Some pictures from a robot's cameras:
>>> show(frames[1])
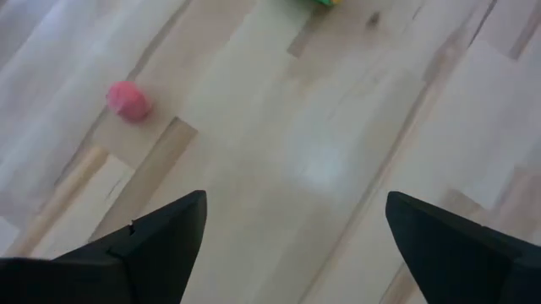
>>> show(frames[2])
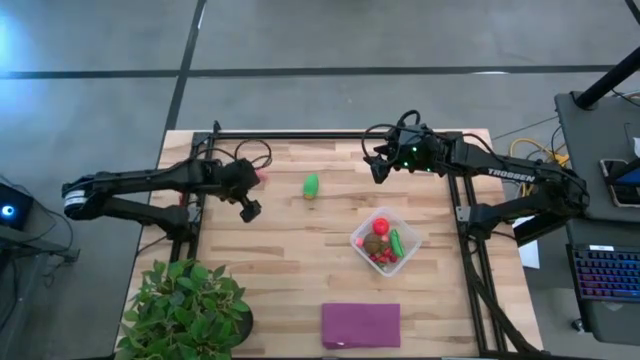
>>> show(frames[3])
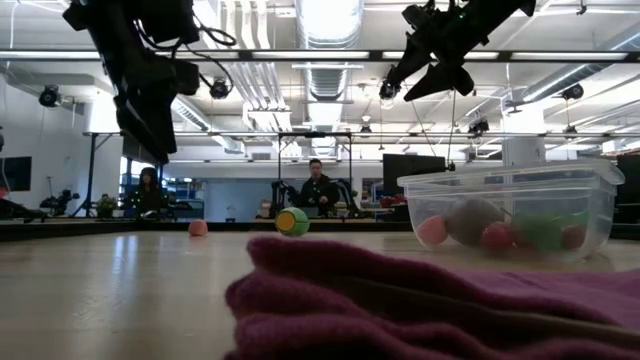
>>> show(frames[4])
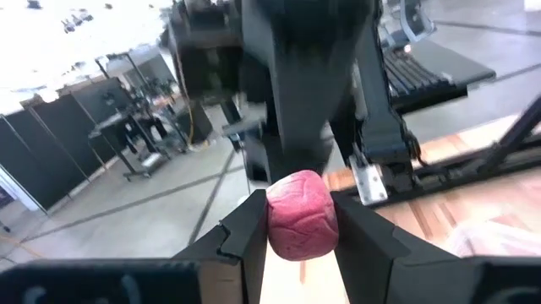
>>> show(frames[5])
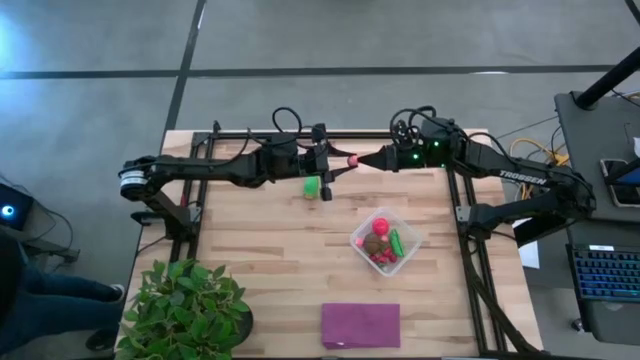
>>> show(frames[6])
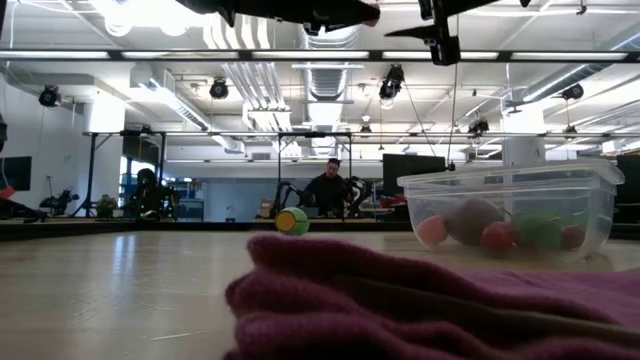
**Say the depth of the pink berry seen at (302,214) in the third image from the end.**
roughly 94 mm

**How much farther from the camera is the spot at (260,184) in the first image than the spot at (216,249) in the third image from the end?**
163 mm

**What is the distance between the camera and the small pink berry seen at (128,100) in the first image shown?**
roughly 208 mm

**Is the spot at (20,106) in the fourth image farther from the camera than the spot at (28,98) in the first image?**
yes

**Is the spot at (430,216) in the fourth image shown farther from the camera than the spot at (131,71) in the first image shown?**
yes

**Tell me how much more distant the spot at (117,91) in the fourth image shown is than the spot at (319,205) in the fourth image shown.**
roughly 4016 mm

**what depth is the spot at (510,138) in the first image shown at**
roughly 245 mm

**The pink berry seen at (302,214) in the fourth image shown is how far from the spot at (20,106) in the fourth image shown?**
roughly 4789 mm

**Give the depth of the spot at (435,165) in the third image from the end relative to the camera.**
roughly 543 mm

